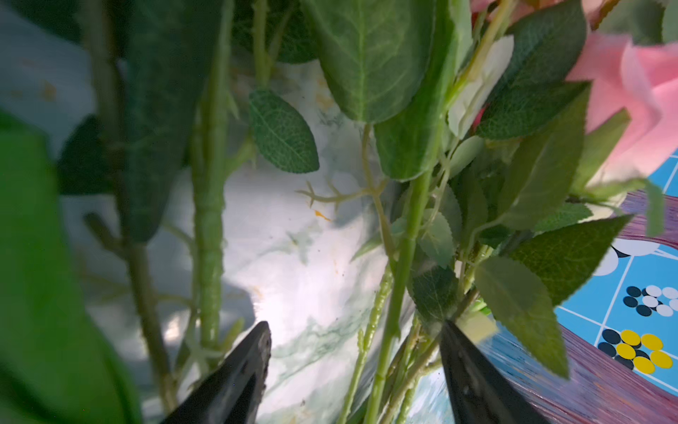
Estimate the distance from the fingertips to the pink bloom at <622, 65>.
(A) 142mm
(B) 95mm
A
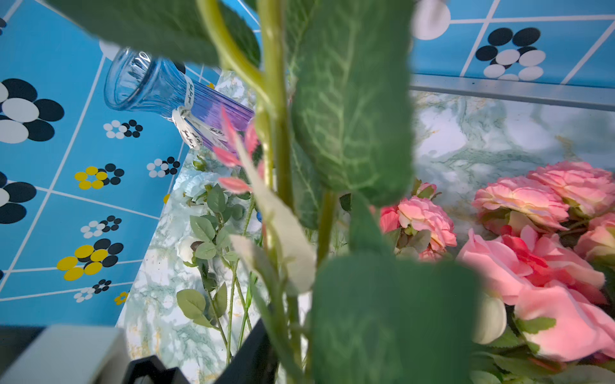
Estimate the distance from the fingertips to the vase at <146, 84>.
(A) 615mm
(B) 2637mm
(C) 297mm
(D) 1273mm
C
